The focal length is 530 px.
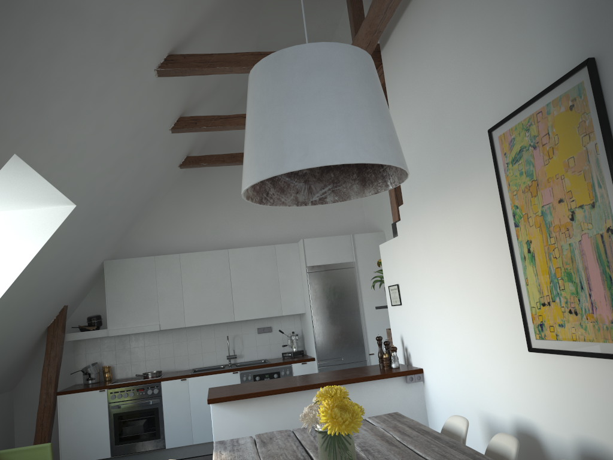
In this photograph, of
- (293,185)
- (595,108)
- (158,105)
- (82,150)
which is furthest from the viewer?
(158,105)

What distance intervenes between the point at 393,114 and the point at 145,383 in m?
4.06

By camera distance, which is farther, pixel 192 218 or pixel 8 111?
pixel 192 218

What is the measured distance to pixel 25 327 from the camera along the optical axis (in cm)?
538

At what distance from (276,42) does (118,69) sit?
3.25m

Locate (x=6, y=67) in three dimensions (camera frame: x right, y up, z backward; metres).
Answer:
(-1.48, 0.80, -2.61)

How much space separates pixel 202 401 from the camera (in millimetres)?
6078

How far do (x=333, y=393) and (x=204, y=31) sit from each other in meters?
3.68

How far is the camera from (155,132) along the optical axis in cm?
522

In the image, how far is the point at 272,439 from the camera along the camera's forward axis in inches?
117

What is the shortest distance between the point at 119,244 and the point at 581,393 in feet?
18.3

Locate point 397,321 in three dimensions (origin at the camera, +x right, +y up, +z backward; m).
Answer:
(0.80, -0.81, -4.69)

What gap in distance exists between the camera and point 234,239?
721cm

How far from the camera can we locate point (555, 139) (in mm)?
2334

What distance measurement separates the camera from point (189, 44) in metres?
4.55

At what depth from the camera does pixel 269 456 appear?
8.49ft

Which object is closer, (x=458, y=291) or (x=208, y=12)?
(x=458, y=291)

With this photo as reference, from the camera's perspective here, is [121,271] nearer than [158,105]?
No

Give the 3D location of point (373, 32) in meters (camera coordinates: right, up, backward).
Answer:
(0.51, 1.50, -4.05)

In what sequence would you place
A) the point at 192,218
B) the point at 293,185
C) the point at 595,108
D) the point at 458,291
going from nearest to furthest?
the point at 595,108 → the point at 293,185 → the point at 458,291 → the point at 192,218

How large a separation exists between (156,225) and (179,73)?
3140mm

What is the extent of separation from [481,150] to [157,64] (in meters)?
2.64

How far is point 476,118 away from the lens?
304 centimetres
